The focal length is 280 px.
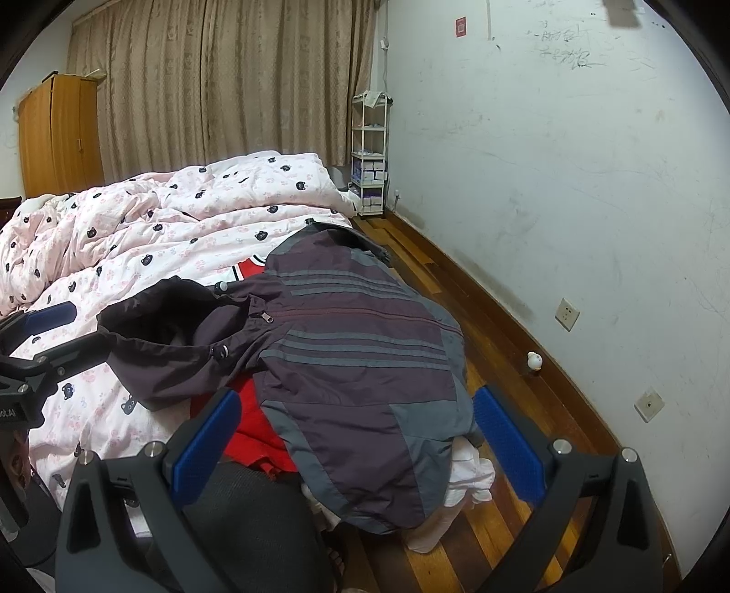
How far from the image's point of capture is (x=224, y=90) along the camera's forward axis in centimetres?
148.2

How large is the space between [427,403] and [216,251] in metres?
0.56

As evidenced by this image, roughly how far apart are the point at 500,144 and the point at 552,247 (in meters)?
0.48

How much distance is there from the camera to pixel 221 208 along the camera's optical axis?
0.67 metres

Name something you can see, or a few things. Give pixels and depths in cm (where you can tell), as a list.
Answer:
- red garment (250, 429): 27.7 cm
- wardrobe (59, 136)
- dark purple hooded jacket (360, 360): 32.9 cm

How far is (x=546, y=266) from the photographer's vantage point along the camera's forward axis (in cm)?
85.2

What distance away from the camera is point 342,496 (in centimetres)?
27.0

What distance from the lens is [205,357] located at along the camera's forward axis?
0.28 meters

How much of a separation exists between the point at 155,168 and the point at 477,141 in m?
2.34

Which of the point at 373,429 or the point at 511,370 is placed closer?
the point at 373,429

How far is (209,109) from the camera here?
61.09 inches

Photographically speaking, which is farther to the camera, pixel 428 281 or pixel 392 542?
pixel 428 281

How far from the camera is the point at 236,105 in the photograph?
1.61 m

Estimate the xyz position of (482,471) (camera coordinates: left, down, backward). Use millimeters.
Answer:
(-173, 232, -310)

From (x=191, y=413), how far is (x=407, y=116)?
195.5 centimetres

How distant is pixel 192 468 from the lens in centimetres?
6.5

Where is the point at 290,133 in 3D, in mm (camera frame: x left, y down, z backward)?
(542, -1372, -1894)

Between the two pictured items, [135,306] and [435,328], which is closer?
[135,306]
